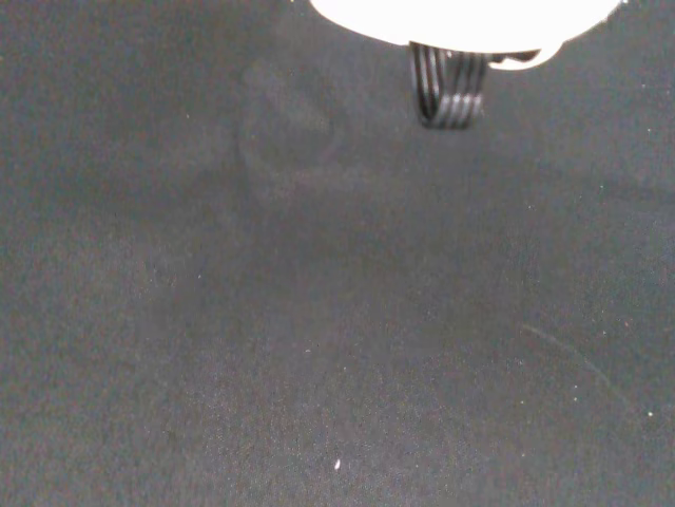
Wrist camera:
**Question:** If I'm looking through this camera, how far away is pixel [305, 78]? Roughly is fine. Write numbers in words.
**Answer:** Twenty-four centimetres

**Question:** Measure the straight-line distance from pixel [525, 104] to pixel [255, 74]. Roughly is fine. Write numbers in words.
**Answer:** Ten centimetres

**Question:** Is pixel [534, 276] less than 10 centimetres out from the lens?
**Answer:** Nope

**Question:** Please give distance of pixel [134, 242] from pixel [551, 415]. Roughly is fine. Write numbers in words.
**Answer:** Sixteen centimetres

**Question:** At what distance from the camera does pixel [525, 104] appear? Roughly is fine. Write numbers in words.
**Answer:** Twenty-five centimetres

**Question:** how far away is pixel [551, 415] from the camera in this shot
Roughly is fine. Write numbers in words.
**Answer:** Twenty-four centimetres

